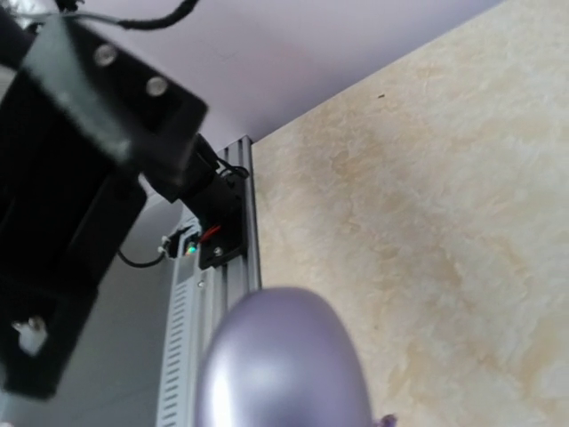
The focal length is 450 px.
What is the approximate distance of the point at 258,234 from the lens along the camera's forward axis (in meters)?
0.573

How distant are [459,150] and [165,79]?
39.7 cm

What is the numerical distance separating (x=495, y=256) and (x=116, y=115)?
1.111ft

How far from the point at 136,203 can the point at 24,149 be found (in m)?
0.048

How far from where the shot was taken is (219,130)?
810mm

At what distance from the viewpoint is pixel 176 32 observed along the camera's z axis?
0.694 m

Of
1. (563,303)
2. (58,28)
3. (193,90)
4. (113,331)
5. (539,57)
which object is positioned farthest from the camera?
(193,90)

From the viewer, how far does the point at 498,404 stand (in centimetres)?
27.4

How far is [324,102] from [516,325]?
1.686 feet

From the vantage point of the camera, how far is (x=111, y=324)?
0.603 m

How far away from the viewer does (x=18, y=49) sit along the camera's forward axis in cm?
19.7

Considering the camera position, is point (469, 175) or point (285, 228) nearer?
point (469, 175)

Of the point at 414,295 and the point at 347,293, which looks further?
the point at 347,293

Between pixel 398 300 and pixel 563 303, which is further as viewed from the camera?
pixel 398 300

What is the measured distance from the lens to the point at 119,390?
0.492m

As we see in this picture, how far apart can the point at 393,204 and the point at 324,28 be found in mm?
384

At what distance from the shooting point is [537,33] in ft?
1.787

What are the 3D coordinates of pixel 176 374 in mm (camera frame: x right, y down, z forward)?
(-110, 171, 462)

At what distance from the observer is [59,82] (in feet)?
0.389

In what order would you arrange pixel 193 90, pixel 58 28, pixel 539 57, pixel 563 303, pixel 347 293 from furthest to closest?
1. pixel 193 90
2. pixel 539 57
3. pixel 347 293
4. pixel 563 303
5. pixel 58 28

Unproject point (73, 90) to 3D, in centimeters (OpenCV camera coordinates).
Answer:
(-5.6, -3.3, 11.4)

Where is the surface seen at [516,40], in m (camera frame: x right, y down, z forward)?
(0.325, -0.239, 0.560)

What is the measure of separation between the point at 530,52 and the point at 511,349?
0.415 meters
